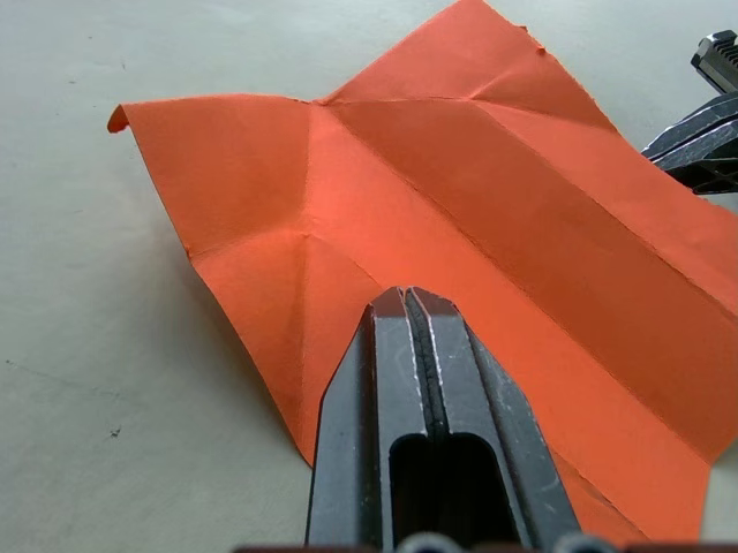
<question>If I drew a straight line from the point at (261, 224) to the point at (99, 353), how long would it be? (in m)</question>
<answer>About 0.043 meters.</answer>
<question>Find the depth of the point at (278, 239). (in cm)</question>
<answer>About 10.6 centimeters.</answer>
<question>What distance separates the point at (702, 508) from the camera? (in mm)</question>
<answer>About 106 millimeters.</answer>
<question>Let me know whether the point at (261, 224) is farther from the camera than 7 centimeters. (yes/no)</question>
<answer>Yes.</answer>
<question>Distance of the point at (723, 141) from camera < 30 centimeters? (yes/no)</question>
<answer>Yes.</answer>
